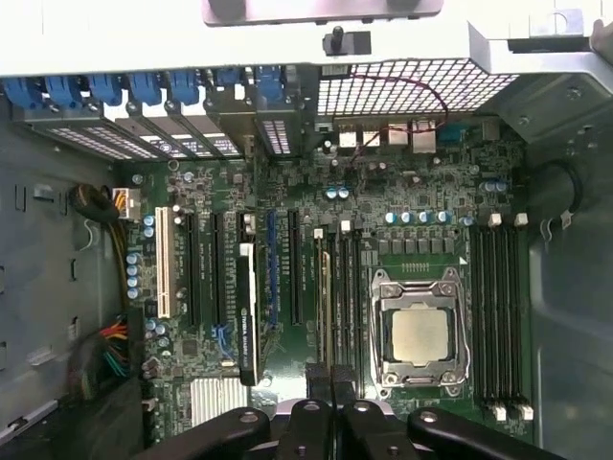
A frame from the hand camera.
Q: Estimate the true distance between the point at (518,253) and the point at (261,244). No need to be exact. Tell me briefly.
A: The point at (261,244) lies at a distance from the point at (518,253) of about 21 centimetres.
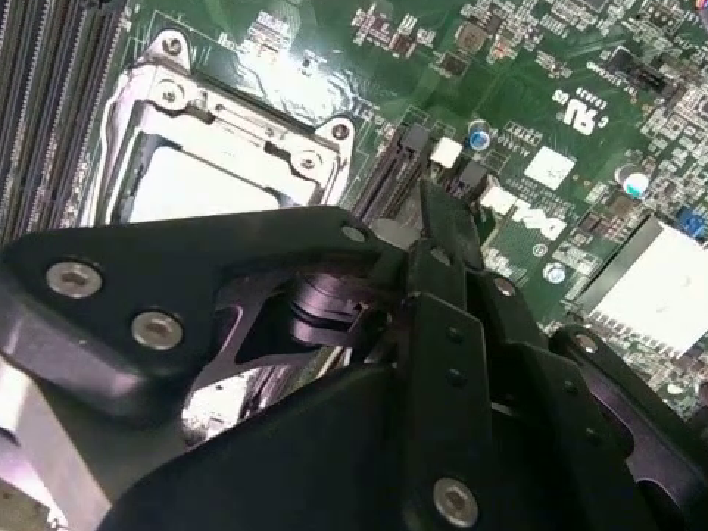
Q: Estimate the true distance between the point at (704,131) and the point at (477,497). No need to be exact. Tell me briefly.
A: The point at (477,497) lies at a distance from the point at (704,131) of about 17 centimetres.
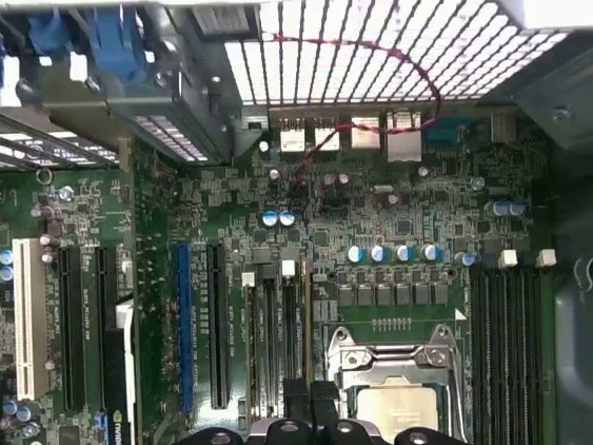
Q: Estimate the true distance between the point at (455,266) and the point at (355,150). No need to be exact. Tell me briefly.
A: The point at (355,150) lies at a distance from the point at (455,266) of about 9 centimetres.
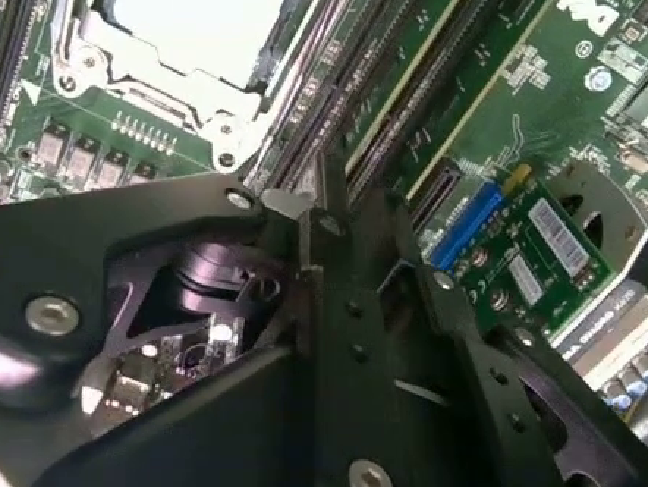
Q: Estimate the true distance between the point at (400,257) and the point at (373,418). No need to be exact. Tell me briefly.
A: The point at (373,418) lies at a distance from the point at (400,257) of about 6 centimetres.
